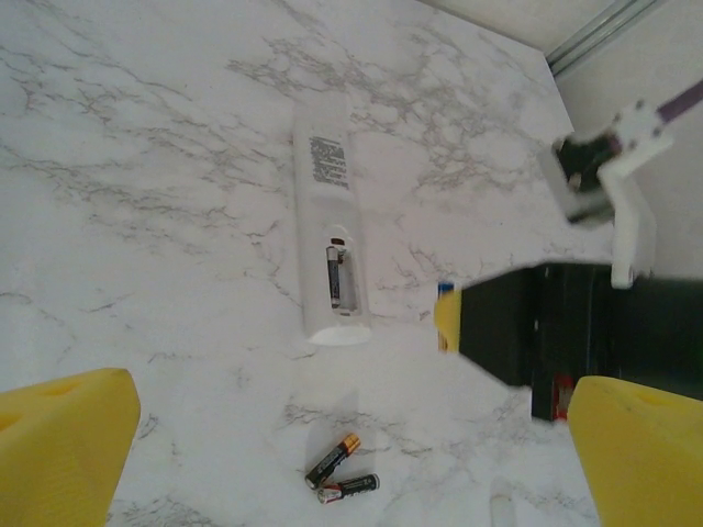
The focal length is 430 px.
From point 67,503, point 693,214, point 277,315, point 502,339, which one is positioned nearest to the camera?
point 67,503

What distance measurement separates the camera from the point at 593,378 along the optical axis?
8.8cm

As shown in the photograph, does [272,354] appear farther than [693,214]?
No

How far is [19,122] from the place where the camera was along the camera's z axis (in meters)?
0.250

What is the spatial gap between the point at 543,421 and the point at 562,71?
74.6 cm

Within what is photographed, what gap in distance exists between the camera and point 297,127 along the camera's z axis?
0.360 metres

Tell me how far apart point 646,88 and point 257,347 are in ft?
2.315

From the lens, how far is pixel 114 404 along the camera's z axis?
0.088 metres

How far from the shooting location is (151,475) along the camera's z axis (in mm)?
227

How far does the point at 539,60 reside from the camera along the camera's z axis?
2.251 feet

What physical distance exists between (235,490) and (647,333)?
0.224 metres

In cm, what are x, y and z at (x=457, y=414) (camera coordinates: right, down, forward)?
(8.8, 12.6, 35.2)

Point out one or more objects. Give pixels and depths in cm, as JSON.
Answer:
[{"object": "white remote", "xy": [328, 186], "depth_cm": 33.4}]

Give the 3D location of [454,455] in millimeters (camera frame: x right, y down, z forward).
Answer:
(82, 153, 337)

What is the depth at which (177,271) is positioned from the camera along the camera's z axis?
0.887ft

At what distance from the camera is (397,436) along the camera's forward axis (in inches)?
12.42

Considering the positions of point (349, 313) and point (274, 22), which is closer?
point (349, 313)

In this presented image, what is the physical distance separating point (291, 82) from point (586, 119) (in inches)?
22.50
